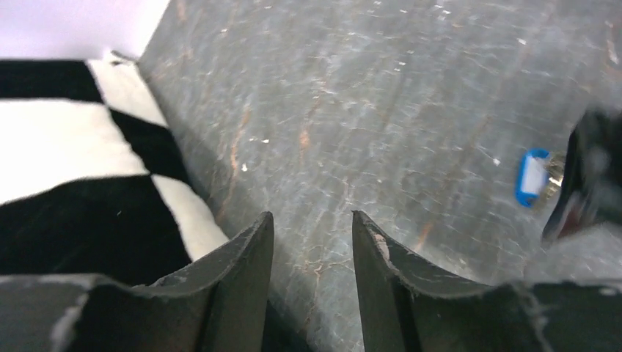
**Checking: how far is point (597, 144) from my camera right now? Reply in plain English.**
Around 14.7 cm.

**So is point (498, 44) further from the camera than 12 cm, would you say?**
Yes

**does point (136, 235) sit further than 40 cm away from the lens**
No

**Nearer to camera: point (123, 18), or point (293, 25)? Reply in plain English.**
Point (293, 25) is nearer the lens.

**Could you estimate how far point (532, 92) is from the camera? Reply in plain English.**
About 26.4 cm from the camera.

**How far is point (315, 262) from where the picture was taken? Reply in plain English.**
Somewhere near 35.6 cm.

